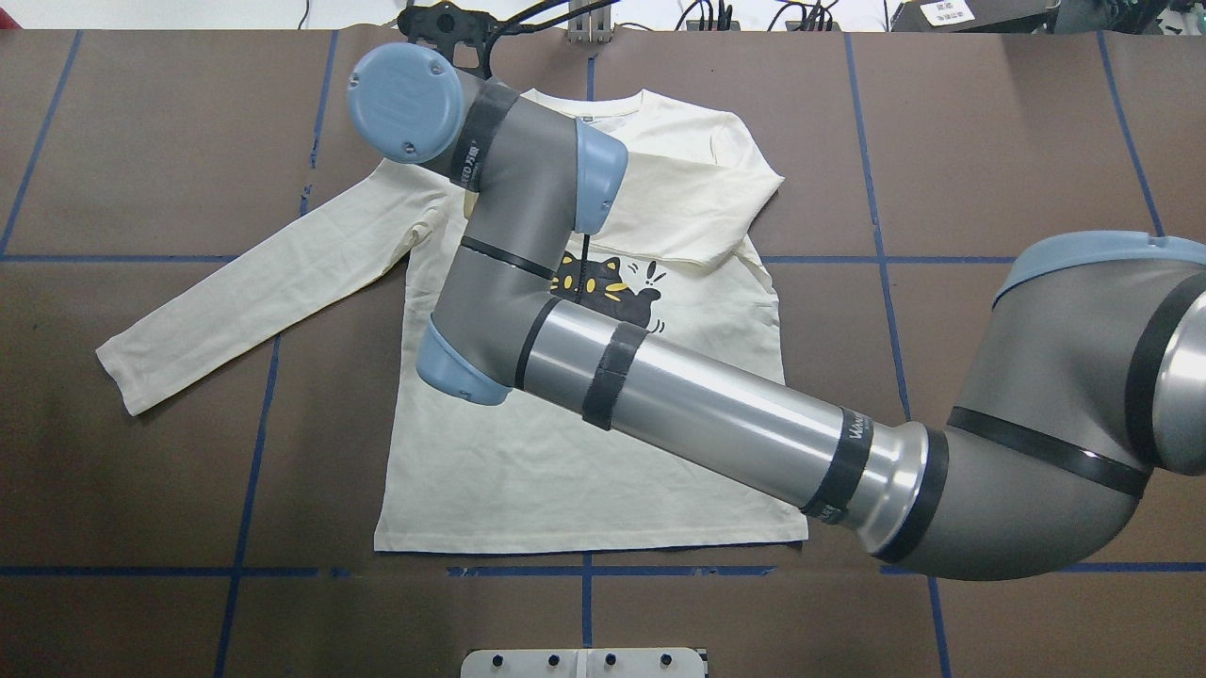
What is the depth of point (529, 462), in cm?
79.6
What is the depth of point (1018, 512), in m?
0.393
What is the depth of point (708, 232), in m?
0.890
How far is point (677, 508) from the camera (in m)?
0.780
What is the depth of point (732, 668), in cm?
72.3
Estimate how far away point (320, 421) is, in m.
0.819
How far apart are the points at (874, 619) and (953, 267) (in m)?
0.472
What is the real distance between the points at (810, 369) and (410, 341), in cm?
51.8
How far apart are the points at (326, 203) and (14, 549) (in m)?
0.544
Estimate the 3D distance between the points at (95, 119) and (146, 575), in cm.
68.0
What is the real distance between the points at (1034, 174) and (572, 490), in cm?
79.8
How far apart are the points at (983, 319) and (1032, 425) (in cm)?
53.6
